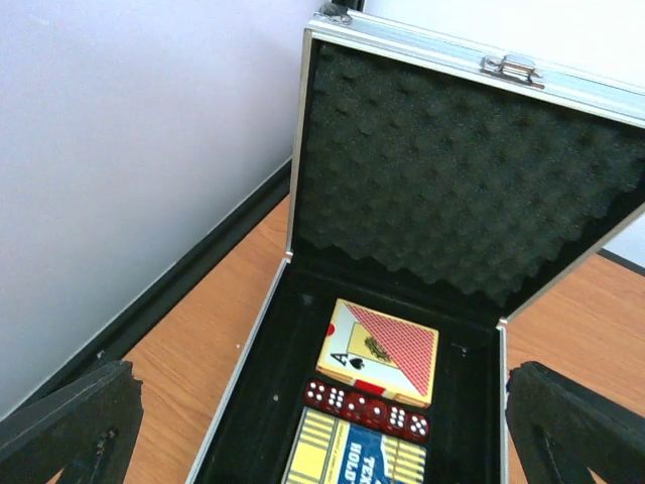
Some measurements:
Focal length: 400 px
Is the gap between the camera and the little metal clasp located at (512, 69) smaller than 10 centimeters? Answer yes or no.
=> no
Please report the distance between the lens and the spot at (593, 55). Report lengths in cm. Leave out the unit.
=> 37.3
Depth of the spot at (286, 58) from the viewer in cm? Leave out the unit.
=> 40.7
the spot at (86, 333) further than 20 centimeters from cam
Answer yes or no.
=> yes
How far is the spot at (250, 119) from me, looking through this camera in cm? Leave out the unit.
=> 40.4
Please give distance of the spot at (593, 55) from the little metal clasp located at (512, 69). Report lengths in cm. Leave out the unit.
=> 26.6
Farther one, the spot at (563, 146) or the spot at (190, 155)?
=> spot at (190, 155)
